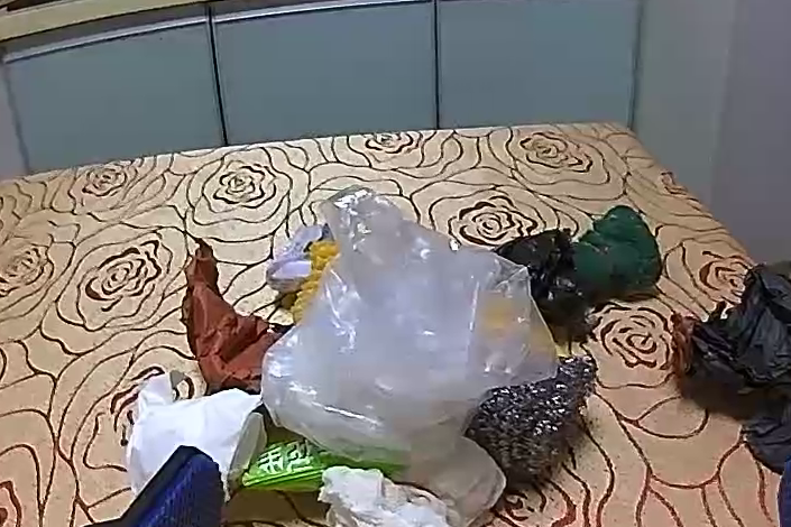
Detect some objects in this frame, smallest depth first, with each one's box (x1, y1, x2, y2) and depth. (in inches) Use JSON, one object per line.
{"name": "clear plastic bag", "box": [263, 188, 557, 464], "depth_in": 8.5}
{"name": "crumpled white tissue", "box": [126, 372, 266, 494], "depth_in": 9.4}
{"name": "green plastic wrapper", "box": [240, 438, 401, 492], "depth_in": 9.8}
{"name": "brown crumpled wrapper", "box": [183, 240, 283, 394], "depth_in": 11.3}
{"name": "black plastic bag", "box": [497, 229, 591, 341], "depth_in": 14.1}

